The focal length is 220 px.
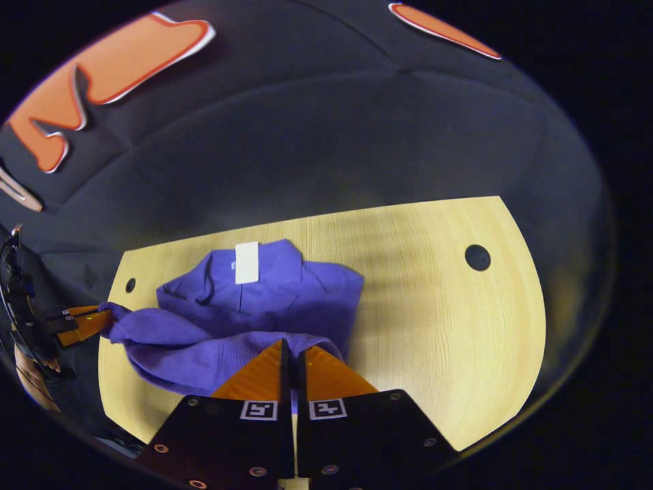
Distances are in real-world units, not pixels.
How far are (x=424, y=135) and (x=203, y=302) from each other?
47.9cm

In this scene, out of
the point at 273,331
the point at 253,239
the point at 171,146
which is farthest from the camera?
the point at 253,239

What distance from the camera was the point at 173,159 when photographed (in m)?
0.210

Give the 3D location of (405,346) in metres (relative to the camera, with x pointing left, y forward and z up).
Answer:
(-0.126, 0.280, -0.168)

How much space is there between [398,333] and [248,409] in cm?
28.8

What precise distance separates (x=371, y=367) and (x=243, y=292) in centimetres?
26.9

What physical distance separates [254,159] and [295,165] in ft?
0.185

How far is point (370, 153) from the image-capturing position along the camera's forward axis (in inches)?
10.41

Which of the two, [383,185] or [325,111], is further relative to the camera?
[383,185]

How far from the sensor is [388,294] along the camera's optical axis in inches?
13.25

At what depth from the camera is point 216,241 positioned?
0.469 metres

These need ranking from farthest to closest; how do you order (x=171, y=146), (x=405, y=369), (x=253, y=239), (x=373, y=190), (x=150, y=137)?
(x=253, y=239) > (x=373, y=190) > (x=405, y=369) > (x=171, y=146) > (x=150, y=137)

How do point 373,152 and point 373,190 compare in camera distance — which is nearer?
point 373,152

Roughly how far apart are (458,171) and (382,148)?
0.534 ft

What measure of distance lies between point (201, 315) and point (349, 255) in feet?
0.984

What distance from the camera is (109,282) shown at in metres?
0.464

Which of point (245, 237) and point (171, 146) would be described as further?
point (245, 237)

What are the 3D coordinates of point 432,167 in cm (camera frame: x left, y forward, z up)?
(-17.4, 29.8, 13.6)

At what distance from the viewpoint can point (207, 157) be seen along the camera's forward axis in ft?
0.743

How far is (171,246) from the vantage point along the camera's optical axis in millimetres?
486

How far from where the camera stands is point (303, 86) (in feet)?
0.508

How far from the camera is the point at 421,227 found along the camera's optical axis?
0.399 metres

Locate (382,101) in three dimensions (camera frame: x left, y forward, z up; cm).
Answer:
(-6.9, 17.9, 17.0)
